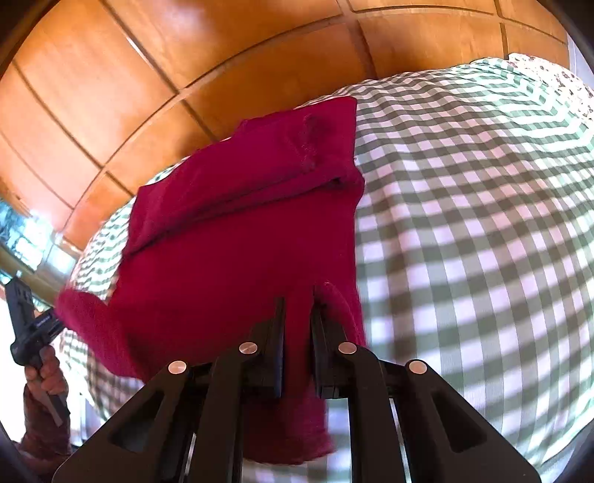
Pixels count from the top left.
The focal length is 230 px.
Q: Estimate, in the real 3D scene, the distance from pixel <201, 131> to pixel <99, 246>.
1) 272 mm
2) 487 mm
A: 2)
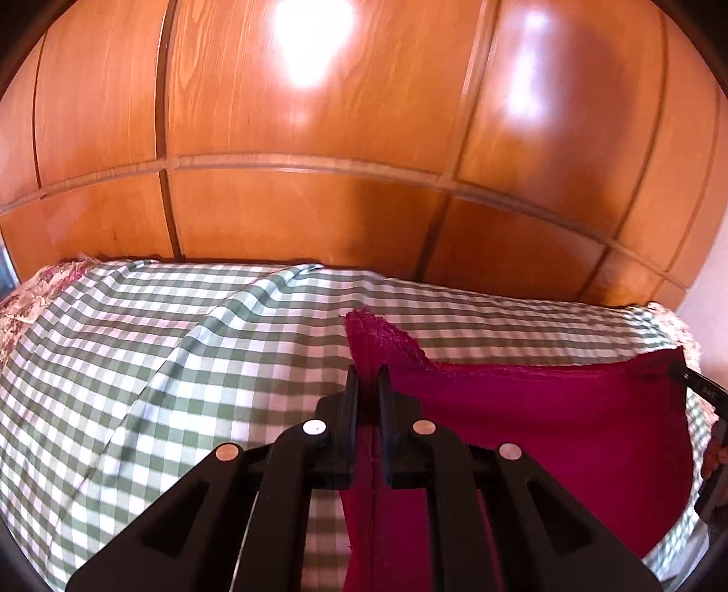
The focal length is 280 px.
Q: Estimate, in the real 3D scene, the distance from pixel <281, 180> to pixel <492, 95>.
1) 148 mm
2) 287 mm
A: 2)
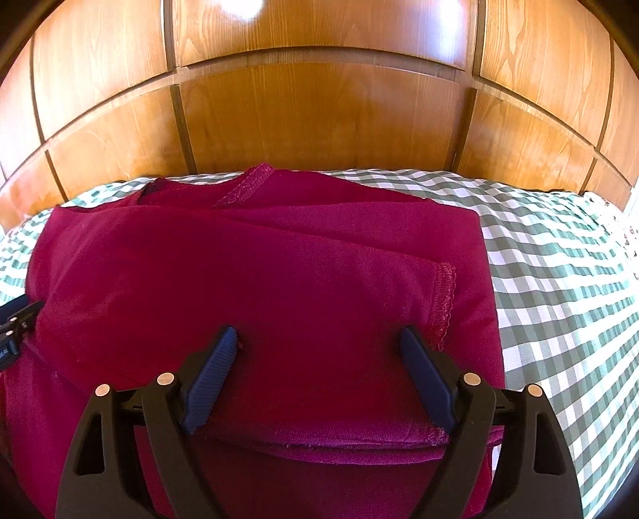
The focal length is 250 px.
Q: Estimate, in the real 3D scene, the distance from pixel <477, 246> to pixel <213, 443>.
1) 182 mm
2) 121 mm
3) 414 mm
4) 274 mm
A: 1)
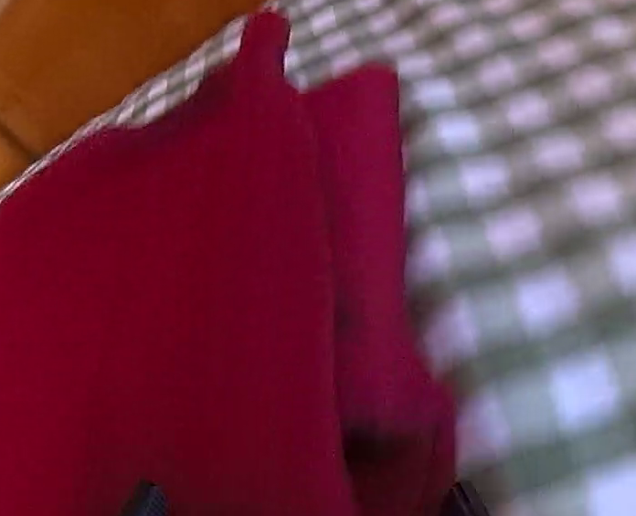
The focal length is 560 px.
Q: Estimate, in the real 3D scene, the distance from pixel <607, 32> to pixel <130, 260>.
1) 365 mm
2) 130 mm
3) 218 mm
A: 3)
